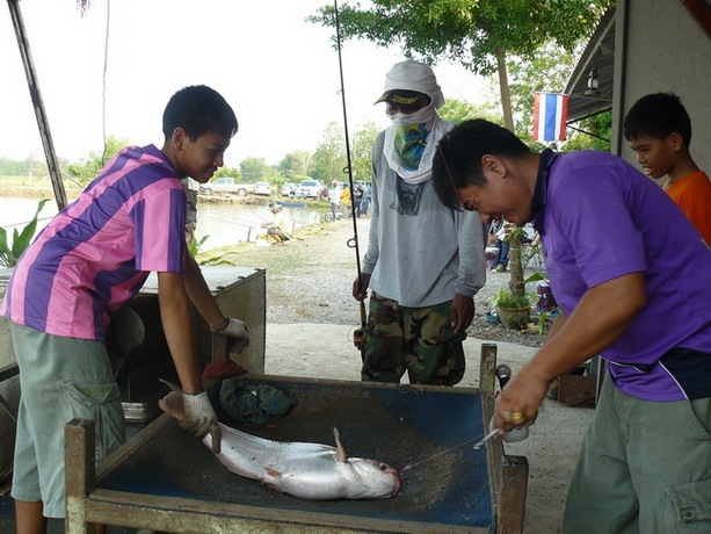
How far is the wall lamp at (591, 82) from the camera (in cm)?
804.7
